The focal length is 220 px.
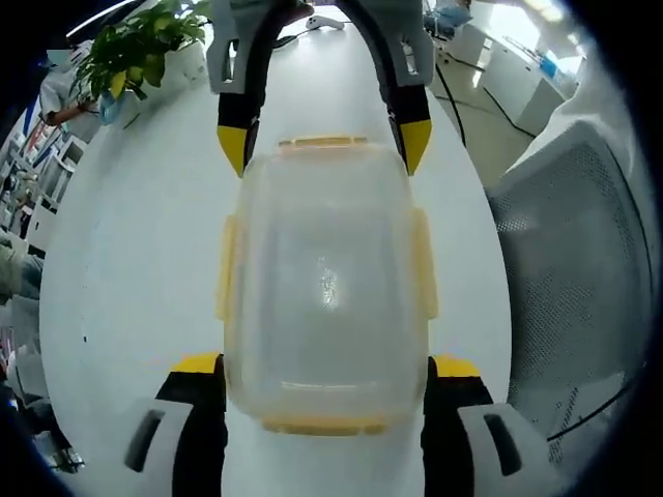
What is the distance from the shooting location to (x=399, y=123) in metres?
0.105

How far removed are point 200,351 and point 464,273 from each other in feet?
0.852

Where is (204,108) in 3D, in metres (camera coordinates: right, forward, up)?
(-0.226, 0.285, 0.270)

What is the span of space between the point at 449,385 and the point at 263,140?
0.291 m

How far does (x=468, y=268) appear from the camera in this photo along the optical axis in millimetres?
179

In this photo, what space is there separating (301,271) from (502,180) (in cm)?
24.3

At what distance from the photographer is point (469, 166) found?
215 mm

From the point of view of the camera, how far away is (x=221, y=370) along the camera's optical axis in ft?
0.267

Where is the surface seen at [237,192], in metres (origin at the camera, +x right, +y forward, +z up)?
(-0.097, 0.215, 0.069)

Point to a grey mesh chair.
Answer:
(564, 269)

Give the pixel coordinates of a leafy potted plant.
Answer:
[135,47]

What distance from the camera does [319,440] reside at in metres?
0.139

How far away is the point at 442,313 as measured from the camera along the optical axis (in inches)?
6.63

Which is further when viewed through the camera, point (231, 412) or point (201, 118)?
point (201, 118)

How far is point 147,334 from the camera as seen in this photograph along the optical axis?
0.563 ft

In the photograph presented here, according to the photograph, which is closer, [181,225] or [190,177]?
[181,225]

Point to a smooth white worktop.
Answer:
[135,259]

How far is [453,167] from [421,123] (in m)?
0.149

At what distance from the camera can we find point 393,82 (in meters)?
0.085

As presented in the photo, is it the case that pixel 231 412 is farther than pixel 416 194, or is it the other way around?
pixel 416 194
